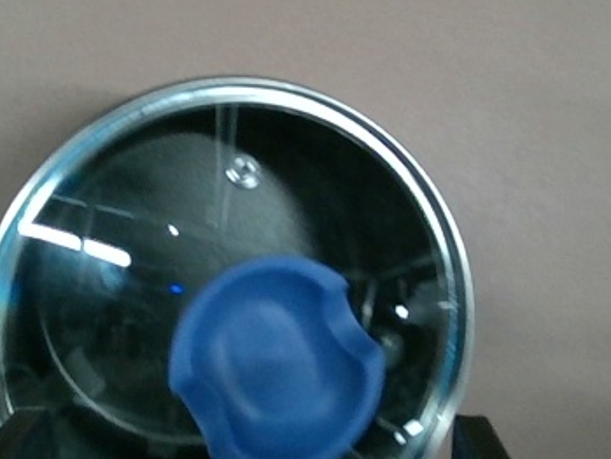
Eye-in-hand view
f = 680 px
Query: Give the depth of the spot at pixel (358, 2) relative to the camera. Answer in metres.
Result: About 0.331 metres.
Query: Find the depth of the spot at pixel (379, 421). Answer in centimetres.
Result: About 26.2 centimetres.
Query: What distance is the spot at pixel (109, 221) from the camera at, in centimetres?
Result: About 29.5 centimetres.
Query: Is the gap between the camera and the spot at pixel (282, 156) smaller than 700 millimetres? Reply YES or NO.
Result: YES.
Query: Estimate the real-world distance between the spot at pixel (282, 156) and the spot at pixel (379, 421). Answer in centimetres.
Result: About 11.8 centimetres.
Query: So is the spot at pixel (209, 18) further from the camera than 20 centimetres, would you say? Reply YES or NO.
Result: YES.
